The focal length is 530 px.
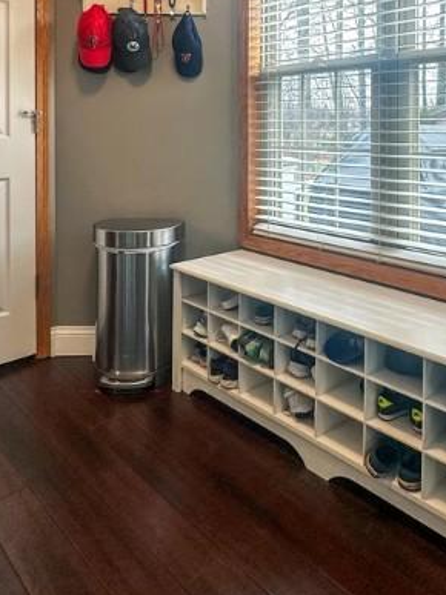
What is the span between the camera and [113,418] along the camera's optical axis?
2.26m

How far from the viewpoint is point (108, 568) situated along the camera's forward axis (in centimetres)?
154

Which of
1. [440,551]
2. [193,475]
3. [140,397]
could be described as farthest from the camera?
[140,397]

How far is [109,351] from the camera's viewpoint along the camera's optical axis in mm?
2445

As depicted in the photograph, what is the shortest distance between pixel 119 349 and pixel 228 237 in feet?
2.41

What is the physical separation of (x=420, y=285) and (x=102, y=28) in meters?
1.81

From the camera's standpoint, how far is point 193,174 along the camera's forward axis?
258 cm

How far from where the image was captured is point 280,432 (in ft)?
6.61

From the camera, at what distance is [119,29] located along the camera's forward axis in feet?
7.55

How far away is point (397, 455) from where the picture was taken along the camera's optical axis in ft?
5.58

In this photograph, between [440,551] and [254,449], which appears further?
[254,449]

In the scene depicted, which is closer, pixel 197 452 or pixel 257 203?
pixel 197 452

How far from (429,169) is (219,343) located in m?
1.08

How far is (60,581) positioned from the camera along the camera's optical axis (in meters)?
1.50

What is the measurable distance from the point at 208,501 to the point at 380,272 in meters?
1.00

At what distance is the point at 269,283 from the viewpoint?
2055 mm

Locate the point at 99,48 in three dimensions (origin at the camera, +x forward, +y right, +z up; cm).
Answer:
(235, -58, 118)

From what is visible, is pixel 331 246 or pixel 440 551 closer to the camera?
pixel 440 551

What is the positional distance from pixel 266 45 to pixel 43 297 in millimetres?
1653

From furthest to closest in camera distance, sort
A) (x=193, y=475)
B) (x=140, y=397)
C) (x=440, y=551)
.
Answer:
1. (x=140, y=397)
2. (x=193, y=475)
3. (x=440, y=551)

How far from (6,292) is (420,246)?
1.91m

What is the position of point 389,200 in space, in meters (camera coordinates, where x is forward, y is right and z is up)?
(1.98, 0.65, 0.38)

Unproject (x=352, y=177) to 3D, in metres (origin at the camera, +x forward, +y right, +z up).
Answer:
(2.10, 0.54, 0.50)
